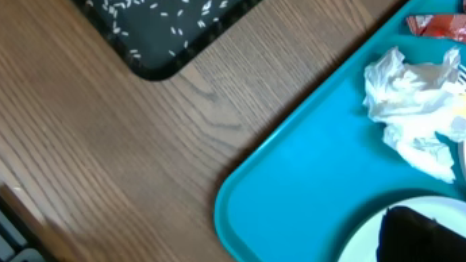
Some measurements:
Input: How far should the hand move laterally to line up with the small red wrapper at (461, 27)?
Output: Looks like 0.260 metres right.
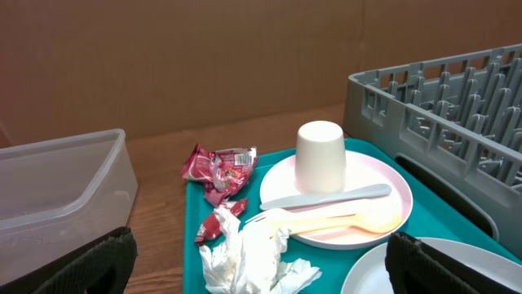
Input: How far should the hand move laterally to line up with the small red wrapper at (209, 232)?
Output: Looks like 0.059 metres left.
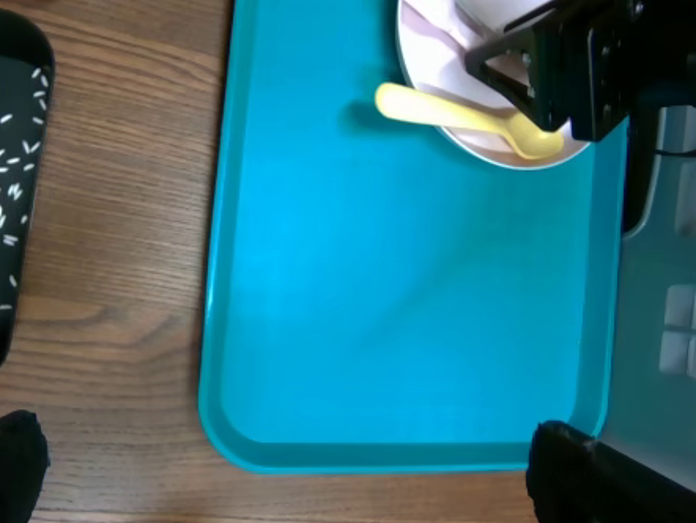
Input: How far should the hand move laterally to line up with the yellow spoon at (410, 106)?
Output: Looks like 0.074 metres right.
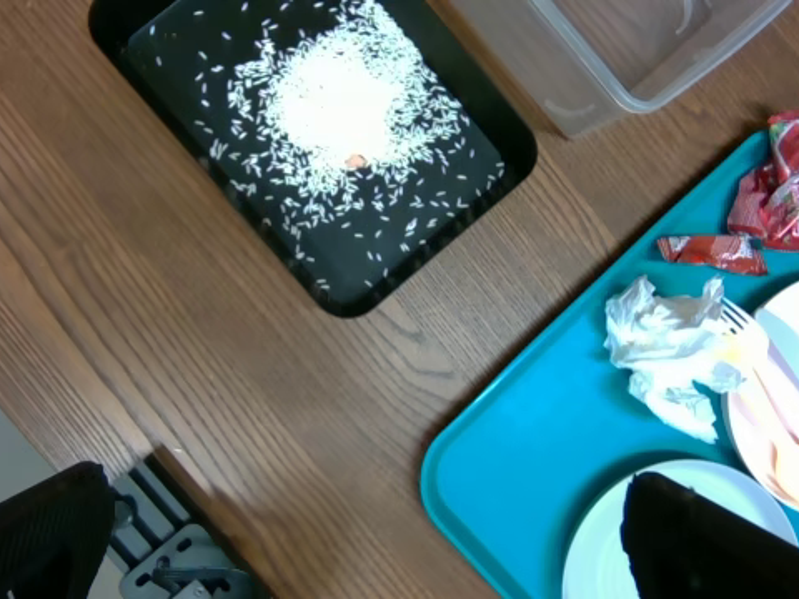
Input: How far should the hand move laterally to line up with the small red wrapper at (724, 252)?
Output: Looks like 0.259 metres right.
